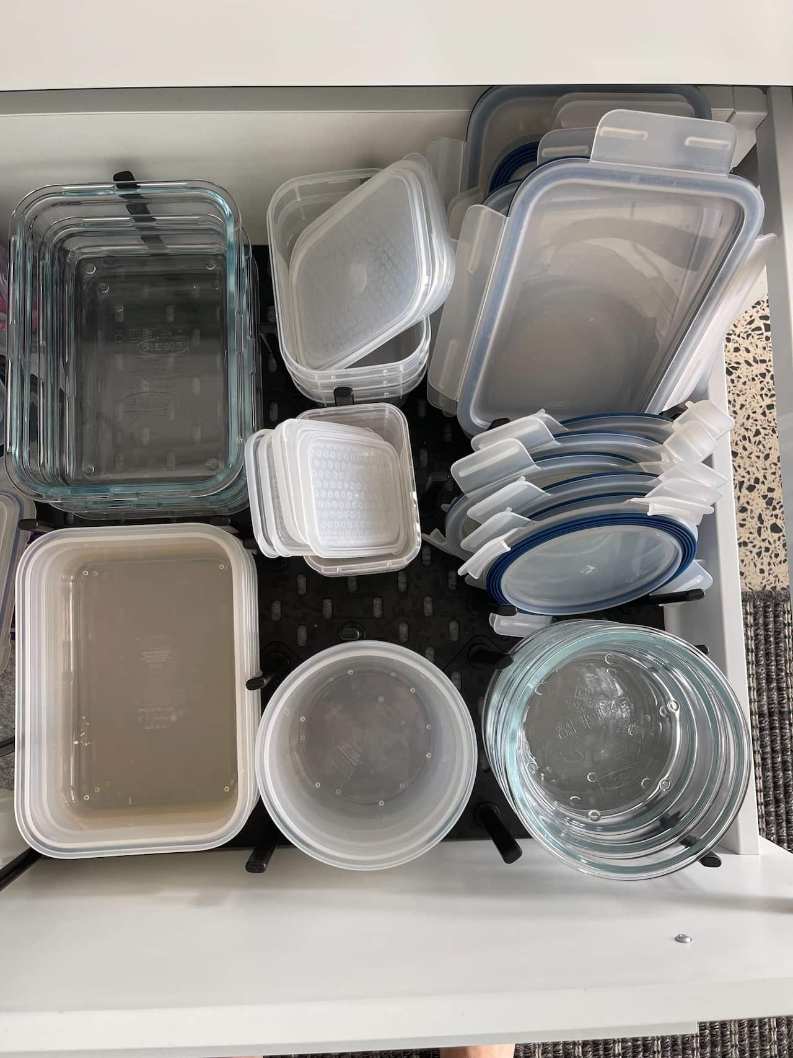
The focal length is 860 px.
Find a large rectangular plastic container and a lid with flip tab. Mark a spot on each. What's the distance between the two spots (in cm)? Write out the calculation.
Large rectangular plastic container: at (135, 690), depth ≈ 52.2 cm
Lid with flip tab: at (598, 276), depth ≈ 46.6 cm
Difference in the image plane ≈ 35.6 cm
Depth difference = 52.2 - 46.6 = 5.6 cm
Straight-line distance = √(difference in the image plane² + depth difference²) = √(35.6² + 5.6²) = 36.0 cm
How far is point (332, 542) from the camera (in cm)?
46.1
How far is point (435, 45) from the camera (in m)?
0.351
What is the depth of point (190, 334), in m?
0.540
